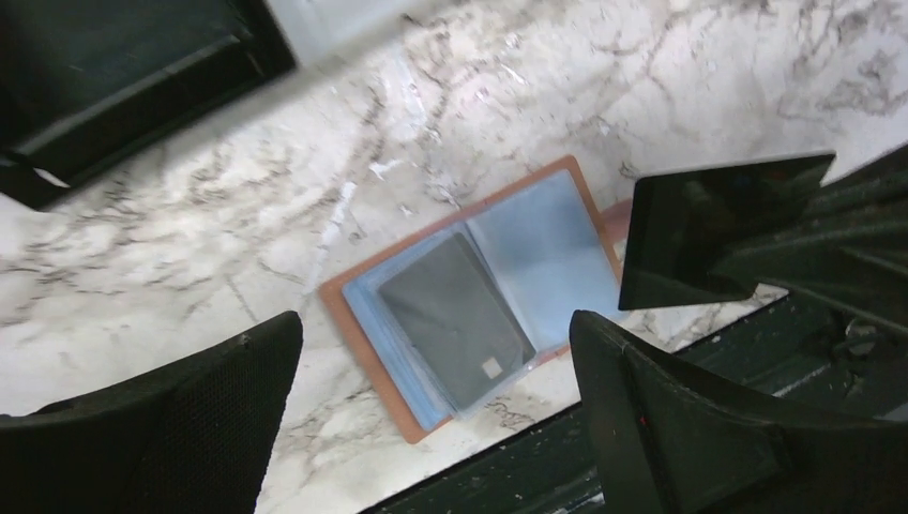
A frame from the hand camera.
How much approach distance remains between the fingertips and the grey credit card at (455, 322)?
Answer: Approximately 5.6 centimetres.
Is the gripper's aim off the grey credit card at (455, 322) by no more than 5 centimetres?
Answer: No.
